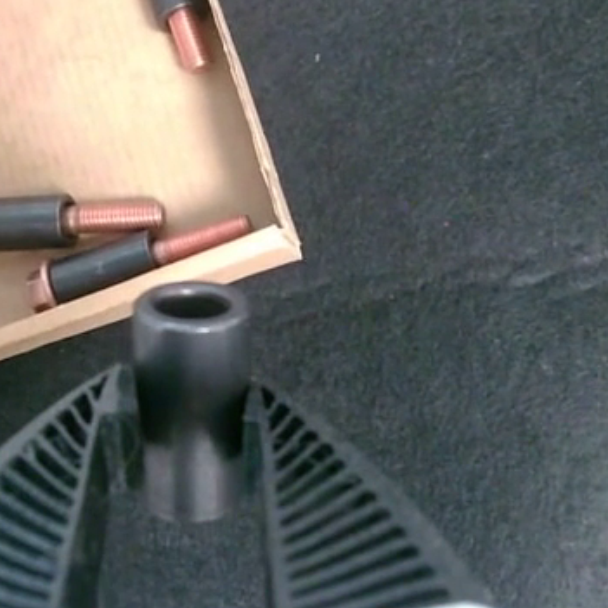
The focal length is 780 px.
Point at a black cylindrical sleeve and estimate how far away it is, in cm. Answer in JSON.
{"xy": [189, 345], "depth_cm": 11.9}
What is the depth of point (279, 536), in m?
0.096
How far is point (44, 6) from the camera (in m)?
0.277
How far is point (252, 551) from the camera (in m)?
0.248
